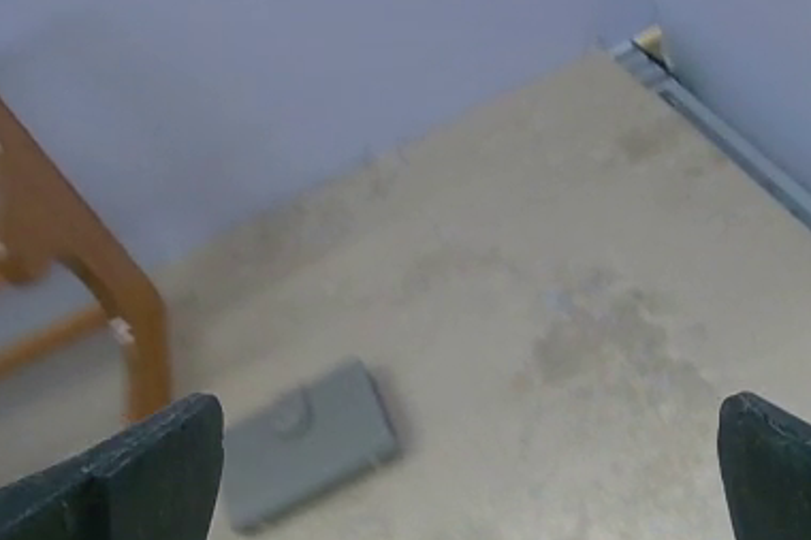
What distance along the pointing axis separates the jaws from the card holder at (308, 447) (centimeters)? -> 17.1 cm
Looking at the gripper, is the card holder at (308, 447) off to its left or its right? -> left
